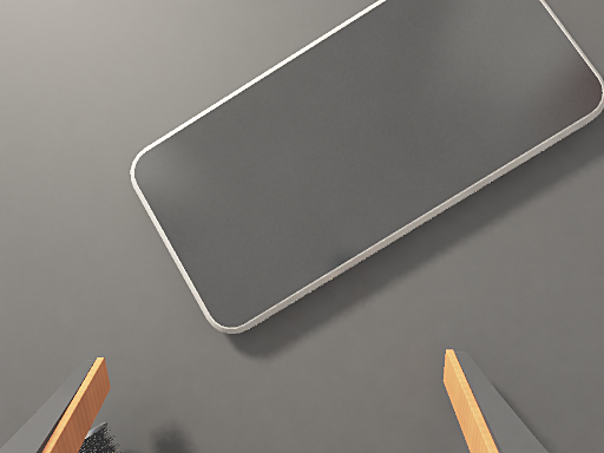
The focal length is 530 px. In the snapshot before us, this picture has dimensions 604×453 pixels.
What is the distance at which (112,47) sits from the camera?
0.617 ft

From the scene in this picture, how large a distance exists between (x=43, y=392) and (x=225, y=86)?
0.391 ft

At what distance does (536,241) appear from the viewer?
6.47 inches

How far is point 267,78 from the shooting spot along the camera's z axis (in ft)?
0.562

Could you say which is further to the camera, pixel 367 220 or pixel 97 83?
pixel 97 83

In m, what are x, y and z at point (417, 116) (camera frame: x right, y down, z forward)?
(0.035, -0.034, 0.164)

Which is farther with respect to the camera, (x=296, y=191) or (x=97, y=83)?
(x=97, y=83)

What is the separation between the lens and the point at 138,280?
0.583 feet

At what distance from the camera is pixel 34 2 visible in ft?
0.635

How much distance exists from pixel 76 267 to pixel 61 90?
6.3cm

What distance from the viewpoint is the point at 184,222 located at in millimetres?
169

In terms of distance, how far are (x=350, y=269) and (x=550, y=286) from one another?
0.061 m

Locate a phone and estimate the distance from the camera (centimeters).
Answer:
(358, 145), 16.6 centimeters

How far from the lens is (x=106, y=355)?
0.578 ft

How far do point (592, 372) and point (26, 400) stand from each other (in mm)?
180

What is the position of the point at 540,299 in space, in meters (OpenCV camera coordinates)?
(0.073, 0.022, 0.162)

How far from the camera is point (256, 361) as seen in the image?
6.70 inches
